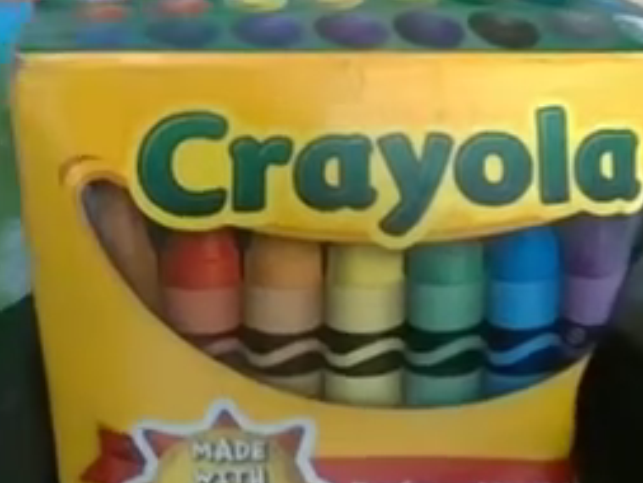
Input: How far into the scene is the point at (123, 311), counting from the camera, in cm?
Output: 8.0 cm or so.
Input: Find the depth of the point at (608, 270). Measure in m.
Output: That's 0.084 m.
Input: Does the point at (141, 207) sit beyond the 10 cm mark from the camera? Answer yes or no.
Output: No
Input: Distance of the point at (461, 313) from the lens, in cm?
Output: Depth: 8.4 cm.
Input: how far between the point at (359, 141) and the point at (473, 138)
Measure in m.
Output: Straight line: 0.011 m.
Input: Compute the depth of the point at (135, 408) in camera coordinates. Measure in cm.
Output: 8.3 cm, roughly.
